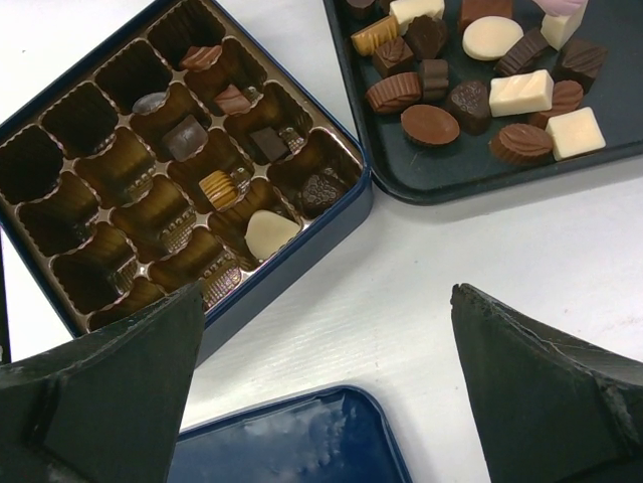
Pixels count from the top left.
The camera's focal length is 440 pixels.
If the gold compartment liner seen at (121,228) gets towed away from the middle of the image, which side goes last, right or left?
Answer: right
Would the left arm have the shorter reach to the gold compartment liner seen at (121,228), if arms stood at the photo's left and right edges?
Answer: yes
